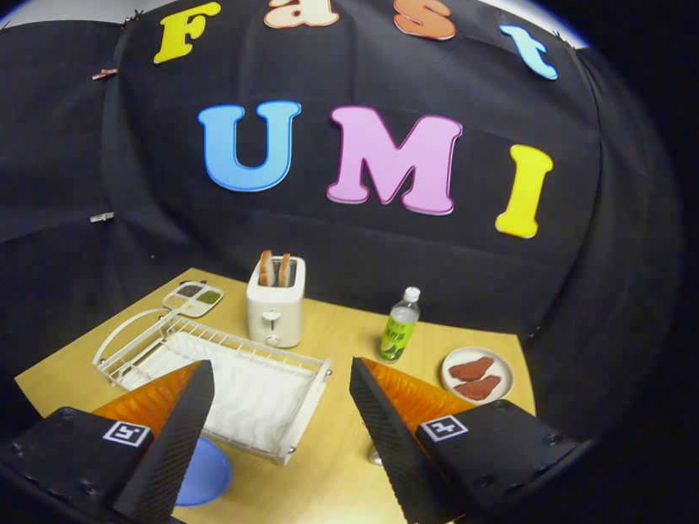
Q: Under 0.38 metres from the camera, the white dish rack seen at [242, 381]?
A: No.
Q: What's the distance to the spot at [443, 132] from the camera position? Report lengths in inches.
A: About 25.4 inches.
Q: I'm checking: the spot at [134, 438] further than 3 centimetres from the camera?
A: Yes.
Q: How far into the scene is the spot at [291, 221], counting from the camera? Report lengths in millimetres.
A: About 812 millimetres.
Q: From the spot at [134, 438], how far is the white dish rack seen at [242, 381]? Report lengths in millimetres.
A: About 500 millimetres.
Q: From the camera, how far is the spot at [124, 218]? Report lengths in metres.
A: About 0.795 metres.
